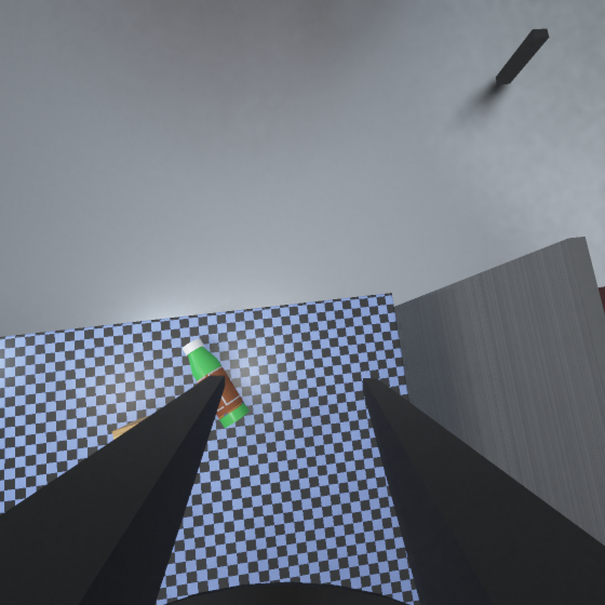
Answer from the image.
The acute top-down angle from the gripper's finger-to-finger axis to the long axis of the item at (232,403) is 56°.
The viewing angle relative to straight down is 9°.
